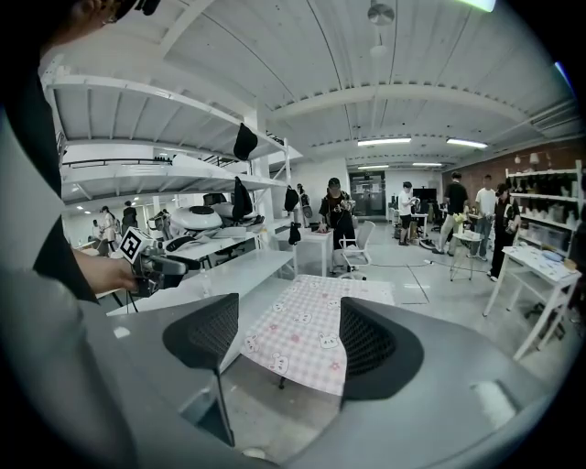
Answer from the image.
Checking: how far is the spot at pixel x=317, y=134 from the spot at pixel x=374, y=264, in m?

3.177 m

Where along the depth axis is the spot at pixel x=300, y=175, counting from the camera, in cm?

486.2 cm

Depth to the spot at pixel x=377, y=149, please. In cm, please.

359.9 cm

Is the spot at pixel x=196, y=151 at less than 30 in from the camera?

no

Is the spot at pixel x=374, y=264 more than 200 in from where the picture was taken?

no

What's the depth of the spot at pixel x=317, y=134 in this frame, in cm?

295.9 cm

